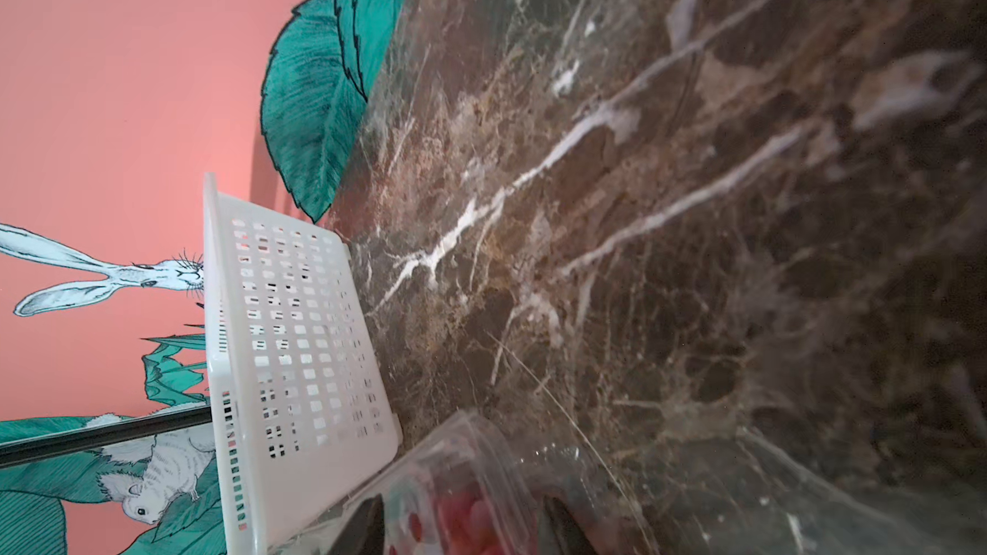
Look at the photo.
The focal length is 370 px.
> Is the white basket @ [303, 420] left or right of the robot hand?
left
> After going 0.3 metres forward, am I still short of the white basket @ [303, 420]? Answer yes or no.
No.
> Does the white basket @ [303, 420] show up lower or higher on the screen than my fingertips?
Higher.
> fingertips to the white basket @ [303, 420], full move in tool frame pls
Left by 0.095 metres, then down by 0.076 metres, then forward by 0.111 metres.
